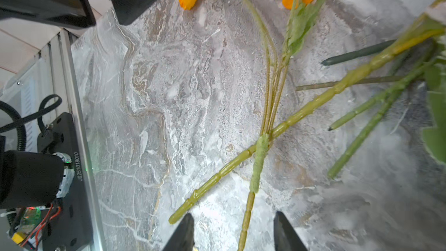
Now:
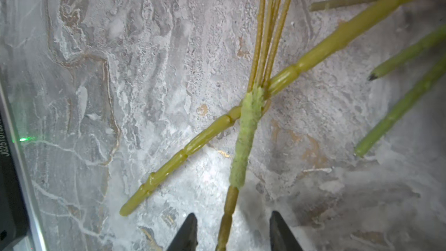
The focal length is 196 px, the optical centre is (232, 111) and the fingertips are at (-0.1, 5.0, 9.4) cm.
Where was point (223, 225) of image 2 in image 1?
[243, 228]
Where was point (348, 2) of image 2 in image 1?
[316, 87]
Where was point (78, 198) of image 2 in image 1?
[134, 212]
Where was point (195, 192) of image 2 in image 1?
[224, 205]
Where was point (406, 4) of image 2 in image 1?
[351, 87]
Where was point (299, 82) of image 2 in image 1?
[292, 130]
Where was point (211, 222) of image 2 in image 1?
[235, 227]
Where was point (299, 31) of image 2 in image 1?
[291, 100]
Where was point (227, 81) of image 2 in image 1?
[246, 129]
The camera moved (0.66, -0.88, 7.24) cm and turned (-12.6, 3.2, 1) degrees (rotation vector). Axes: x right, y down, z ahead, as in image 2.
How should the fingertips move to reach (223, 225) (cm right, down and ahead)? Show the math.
Match in image 1: (243, 228)
Lens distortion: small
Corrected for the turn = (243, 228) rotated by (12.6, -3.2, -1) degrees = (233, 175)
Parallax in y = 175 - 225 = -50 px
Pixels from centre = 175 - 111 = 64 px
Depth = (focal length * move down - pixels from centre * move ahead) / parallax = (196 * (-0.88) - 64 * 7.24) / (-50) = (-172.48 - 463.36) / (-50) = -635.84 / (-50) = 12.7 cm
Right of the camera ≈ -0.6 cm
Down from the camera ≈ 6.9 cm
From the fingertips = (right, down, depth) - fingertips = (-0.6, 6.9, 12.7) - (-0.1, 5.0, 9.4) = (-0.5, 1.9, 3.3) cm
Is that point where the fingertips would close? no
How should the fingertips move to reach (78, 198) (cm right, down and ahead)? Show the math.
Match in image 1: (134, 212)
Lens distortion: small
Corrected for the turn = (134, 212) rotated by (12.6, -3.2, -1) degrees = (130, 166)
Parallax in x = 130 - 78 = 52 px
Pixels from centre = 130 - 232 = -102 px
Depth = (focal length * move right - pixels from centre * move ahead) / parallax = (196 * 0.66 - (-102) * 7.24) / 52 = (129.36 - (-738.48)) / 52 = 867.84 / 52 = 16.7 cm
Right of the camera ≈ -13.1 cm
Down from the camera ≈ 6.9 cm
From the fingertips = (right, down, depth) - fingertips = (-13.1, 6.9, 16.7) - (-0.1, 5.0, 9.4) = (-13.0, 1.9, 7.3) cm
Is that point where the fingertips would close? no
